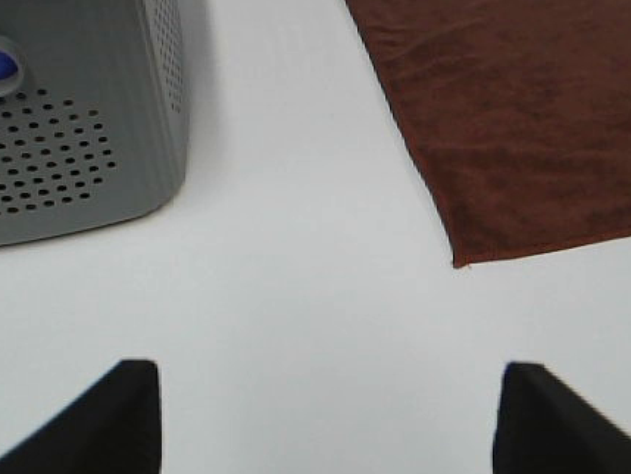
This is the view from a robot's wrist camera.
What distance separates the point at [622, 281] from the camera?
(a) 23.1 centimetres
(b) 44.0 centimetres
b
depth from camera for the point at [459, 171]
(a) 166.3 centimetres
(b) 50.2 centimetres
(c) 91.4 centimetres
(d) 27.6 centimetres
b
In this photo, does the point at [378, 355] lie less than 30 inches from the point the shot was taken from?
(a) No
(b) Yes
b
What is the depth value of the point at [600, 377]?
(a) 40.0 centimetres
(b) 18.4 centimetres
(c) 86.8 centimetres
a
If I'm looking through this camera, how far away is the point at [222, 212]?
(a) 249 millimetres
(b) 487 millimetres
b
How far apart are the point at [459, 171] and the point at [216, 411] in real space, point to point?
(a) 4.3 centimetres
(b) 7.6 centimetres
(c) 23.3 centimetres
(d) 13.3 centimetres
c
